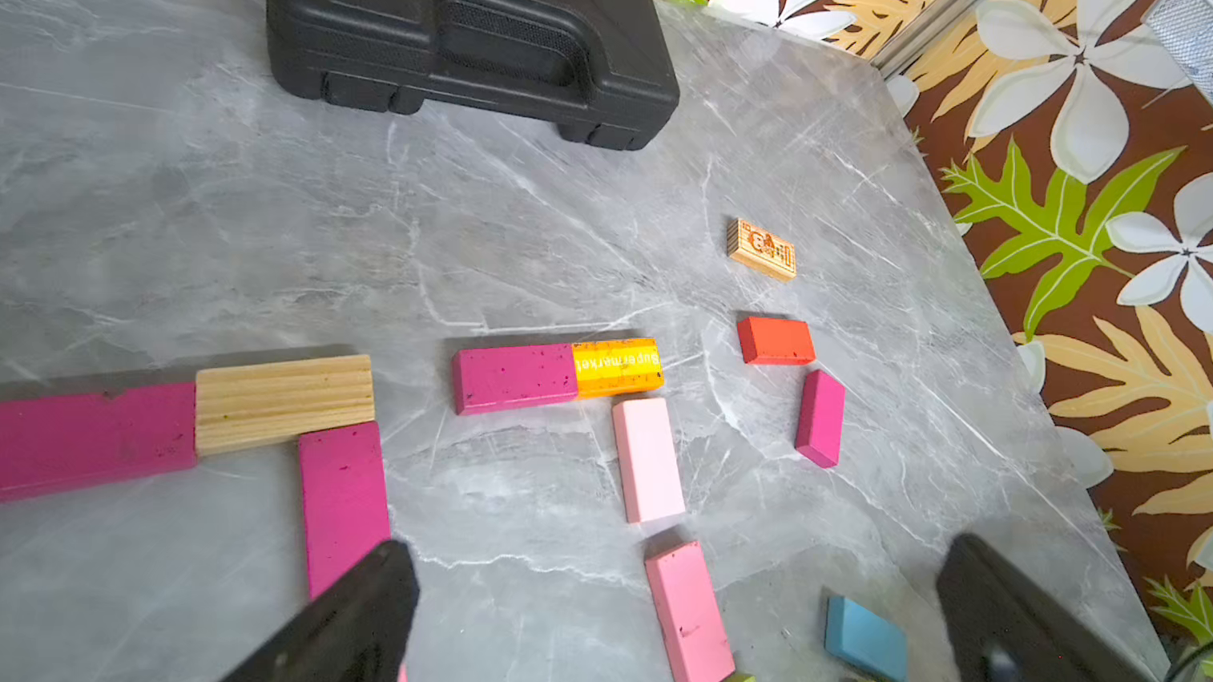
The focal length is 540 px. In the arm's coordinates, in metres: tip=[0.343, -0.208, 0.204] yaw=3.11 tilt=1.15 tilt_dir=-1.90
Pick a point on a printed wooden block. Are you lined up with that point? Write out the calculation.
Printed wooden block: at (759, 247)
Where the gripper would land if lowered straight down: (426, 618)
Offset right in the image ~ 0.190 m
Offset up in the image ~ 0.239 m
Image right, in the arm's axes = (cos(yaw), sin(yaw)) = (cos(3.11), sin(3.11)) = (-1.000, 0.032)
Image up, in the arm's axes = (-sin(yaw), cos(yaw)) = (-0.032, -1.000)
Move = offset right * image right + offset up * image up = 0.190 * (-1.000, 0.032) + 0.239 * (-0.032, -1.000) = (-0.198, -0.233) m
Target = tip + move = (0.343, -0.208) + (-0.198, -0.233) = (0.145, -0.441) m
Distance to move = sqrt((-0.198)**2 + (-0.233)**2) = 0.306 m
Lined up (within 0.02 m)? 0.306 >= 0.02, so no
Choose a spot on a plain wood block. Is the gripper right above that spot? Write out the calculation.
Plain wood block: at (284, 401)
Where the gripper would land if lowered straight down: (426, 618)
Offset right in the image ~ -0.075 m
Offset up in the image ~ 0.068 m
Image right, in the arm's axes = (cos(yaw), sin(yaw)) = (cos(3.11), sin(3.11)) = (-1.000, 0.032)
Image up, in the arm's axes = (-sin(yaw), cos(yaw)) = (-0.032, -1.000)
Move = offset right * image right + offset up * image up = -0.075 * (-1.000, 0.032) + 0.068 * (-0.032, -1.000) = (0.073, -0.070) m
Target = tip + move = (0.343, -0.208) + (0.073, -0.070) = (0.416, -0.278) m
Distance to move = sqrt(0.073**2 + (-0.070)**2) = 0.101 m
Lined up (within 0.02 m)? 0.101 >= 0.02, so no
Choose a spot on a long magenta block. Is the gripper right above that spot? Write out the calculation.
Long magenta block: at (66, 445)
Where the gripper would land if lowered straight down: (426, 618)
Offset right in the image ~ -0.129 m
Offset up in the image ~ 0.043 m
Image right, in the arm's axes = (cos(yaw), sin(yaw)) = (cos(3.11), sin(3.11)) = (-1.000, 0.032)
Image up, in the arm's axes = (-sin(yaw), cos(yaw)) = (-0.032, -1.000)
Move = offset right * image right + offset up * image up = -0.129 * (-1.000, 0.032) + 0.043 * (-0.032, -1.000) = (0.128, -0.047) m
Target = tip + move = (0.343, -0.208) + (0.128, -0.047) = (0.471, -0.255) m
Distance to move = sqrt(0.128**2 + (-0.047)**2) = 0.136 m
Lined up (within 0.02 m)? 0.136 >= 0.02, so no
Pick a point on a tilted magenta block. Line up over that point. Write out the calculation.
Tilted magenta block: at (820, 417)
Where the gripper would land if lowered straight down: (426, 618)
Offset right in the image ~ 0.237 m
Offset up in the image ~ 0.120 m
Image right, in the arm's axes = (cos(yaw), sin(yaw)) = (cos(3.11), sin(3.11)) = (-1.000, 0.032)
Image up, in the arm's axes = (-sin(yaw), cos(yaw)) = (-0.032, -1.000)
Move = offset right * image right + offset up * image up = 0.237 * (-1.000, 0.032) + 0.120 * (-0.032, -1.000) = (-0.241, -0.112) m
Target = tip + move = (0.343, -0.208) + (-0.241, -0.112) = (0.102, -0.320) m
Distance to move = sqrt((-0.241)**2 + (-0.112)**2) = 0.266 m
Lined up before moving (within 0.02 m)? 0.266 >= 0.02, so no
